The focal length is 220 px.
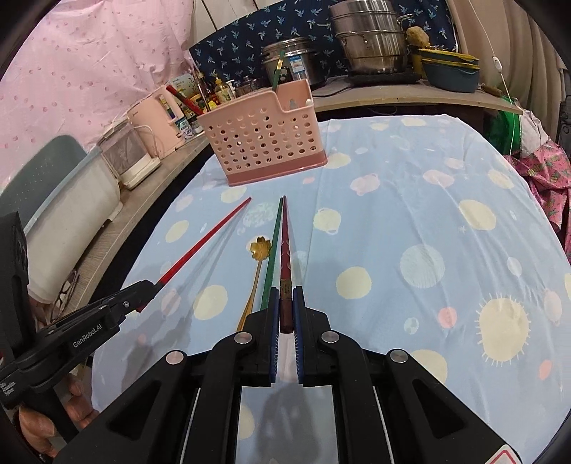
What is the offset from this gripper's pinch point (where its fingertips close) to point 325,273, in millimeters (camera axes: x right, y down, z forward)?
(37, -4, 85)

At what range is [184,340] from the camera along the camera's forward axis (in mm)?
207

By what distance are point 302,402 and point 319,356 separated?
0.358 ft

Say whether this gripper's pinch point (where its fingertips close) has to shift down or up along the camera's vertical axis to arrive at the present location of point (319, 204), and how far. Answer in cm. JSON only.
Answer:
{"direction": "up", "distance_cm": 8.3}

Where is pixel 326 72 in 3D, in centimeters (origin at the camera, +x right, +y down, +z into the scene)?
(21.1, -90.5, 93.4)

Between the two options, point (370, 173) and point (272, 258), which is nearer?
point (272, 258)

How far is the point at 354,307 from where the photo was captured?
18.1 centimetres

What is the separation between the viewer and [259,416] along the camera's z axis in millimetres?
137

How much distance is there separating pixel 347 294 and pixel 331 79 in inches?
44.99

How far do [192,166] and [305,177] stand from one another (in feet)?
1.236

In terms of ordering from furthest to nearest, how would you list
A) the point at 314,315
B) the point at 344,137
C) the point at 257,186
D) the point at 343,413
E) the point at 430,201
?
the point at 344,137 → the point at 257,186 → the point at 430,201 → the point at 314,315 → the point at 343,413

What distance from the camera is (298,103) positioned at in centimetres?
32.8

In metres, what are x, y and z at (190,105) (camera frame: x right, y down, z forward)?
(-0.154, -0.213, 0.280)

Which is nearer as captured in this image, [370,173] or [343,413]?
[343,413]

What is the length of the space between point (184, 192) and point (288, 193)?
265mm

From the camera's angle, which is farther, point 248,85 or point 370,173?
point 248,85

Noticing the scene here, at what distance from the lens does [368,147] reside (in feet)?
1.151

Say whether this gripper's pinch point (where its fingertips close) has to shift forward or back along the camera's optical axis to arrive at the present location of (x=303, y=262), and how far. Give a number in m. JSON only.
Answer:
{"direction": "forward", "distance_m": 0.102}

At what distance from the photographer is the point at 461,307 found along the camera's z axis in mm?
141

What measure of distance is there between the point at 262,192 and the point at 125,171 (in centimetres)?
54.1

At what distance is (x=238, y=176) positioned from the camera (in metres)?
0.382

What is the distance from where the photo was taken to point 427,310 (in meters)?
0.154

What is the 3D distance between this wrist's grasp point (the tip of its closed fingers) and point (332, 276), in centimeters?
9.1

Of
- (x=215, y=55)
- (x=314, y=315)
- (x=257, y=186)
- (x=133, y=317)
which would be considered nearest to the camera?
(x=314, y=315)

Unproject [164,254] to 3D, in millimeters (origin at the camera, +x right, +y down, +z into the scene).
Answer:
(-200, 24, 322)

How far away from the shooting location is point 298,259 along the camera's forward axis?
0.237 metres

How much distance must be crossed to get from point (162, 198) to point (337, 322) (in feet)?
1.568
